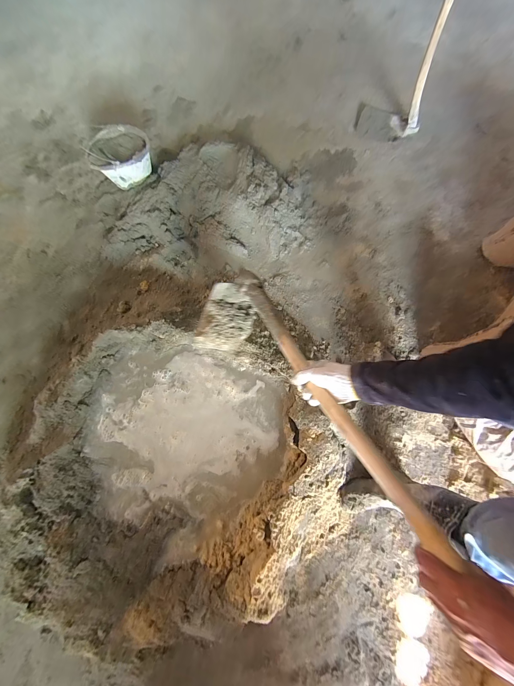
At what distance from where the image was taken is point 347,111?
1.368 m

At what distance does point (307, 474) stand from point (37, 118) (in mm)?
2047

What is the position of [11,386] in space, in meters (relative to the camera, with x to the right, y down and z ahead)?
(-0.986, 0.174, 1.031)

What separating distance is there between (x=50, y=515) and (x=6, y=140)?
172.0cm

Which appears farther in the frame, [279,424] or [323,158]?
[323,158]

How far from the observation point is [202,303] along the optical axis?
106.8cm

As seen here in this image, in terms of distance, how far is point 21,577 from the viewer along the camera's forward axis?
756 millimetres

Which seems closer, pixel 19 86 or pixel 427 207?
pixel 427 207

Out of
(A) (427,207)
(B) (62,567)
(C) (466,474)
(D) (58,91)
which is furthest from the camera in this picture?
(D) (58,91)

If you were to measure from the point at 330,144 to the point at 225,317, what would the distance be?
3.692 ft

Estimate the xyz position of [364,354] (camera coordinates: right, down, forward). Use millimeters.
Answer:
(412, 46, 989)

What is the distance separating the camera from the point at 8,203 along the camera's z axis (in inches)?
47.50

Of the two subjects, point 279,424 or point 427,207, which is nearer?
point 279,424

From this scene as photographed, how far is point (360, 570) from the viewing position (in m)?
0.900

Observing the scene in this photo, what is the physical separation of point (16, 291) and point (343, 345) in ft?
4.628

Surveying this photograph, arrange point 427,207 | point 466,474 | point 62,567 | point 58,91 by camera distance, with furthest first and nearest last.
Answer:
1. point 58,91
2. point 427,207
3. point 466,474
4. point 62,567

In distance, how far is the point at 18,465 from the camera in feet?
2.728

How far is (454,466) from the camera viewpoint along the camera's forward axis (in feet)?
3.106

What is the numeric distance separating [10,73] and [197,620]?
2.587 meters

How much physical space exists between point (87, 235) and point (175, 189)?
454mm

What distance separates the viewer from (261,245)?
113.8 centimetres

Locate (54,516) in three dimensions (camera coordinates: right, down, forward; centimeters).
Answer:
(-62.9, 53.7, 79.7)

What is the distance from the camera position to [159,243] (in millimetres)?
1146
